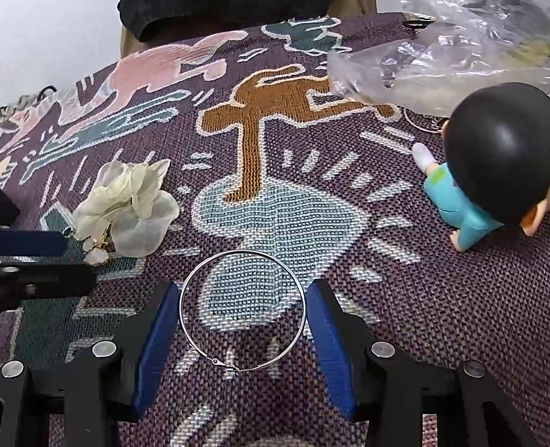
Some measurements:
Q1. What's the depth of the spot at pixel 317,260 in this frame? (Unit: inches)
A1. Somewhere near 7 inches.

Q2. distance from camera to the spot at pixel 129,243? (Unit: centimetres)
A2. That's 20 centimetres.

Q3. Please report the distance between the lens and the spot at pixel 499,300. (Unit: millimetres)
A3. Its depth is about 132 millimetres.

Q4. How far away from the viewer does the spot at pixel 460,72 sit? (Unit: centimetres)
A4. About 15 centimetres.

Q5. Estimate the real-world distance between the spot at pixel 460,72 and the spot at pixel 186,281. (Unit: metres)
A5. Straight line: 0.20 metres.

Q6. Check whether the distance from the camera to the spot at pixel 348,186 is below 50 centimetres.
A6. Yes.

